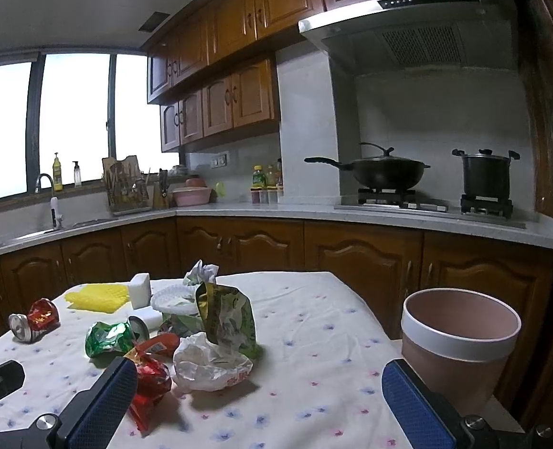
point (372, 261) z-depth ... 96 centimetres
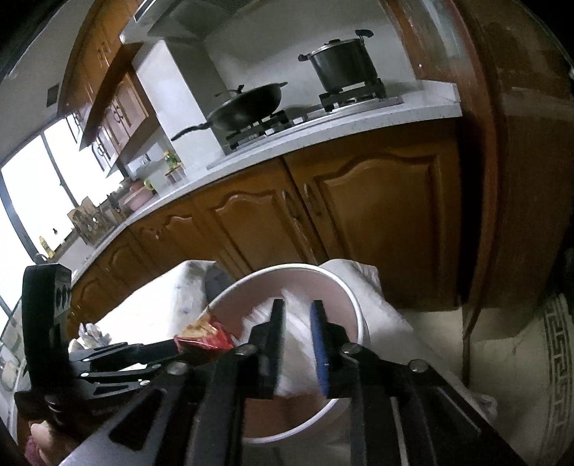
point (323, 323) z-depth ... 10 centimetres
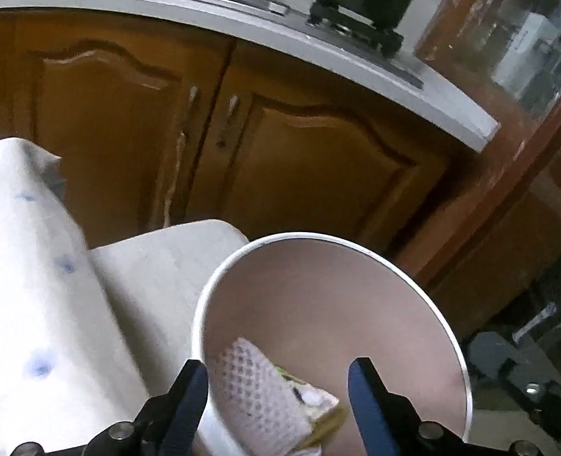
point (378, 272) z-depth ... 28 centimetres
